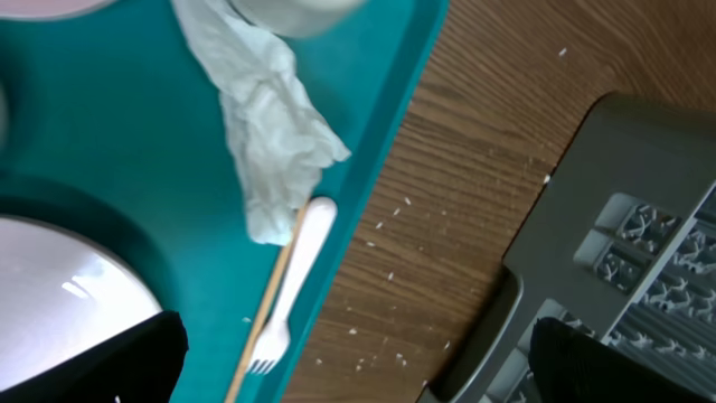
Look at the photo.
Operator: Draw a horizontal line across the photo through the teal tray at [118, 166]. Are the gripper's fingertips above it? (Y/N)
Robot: N
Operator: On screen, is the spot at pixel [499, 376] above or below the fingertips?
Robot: below
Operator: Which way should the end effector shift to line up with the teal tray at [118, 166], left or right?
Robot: left
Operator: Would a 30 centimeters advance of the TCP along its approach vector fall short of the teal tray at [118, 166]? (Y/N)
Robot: N
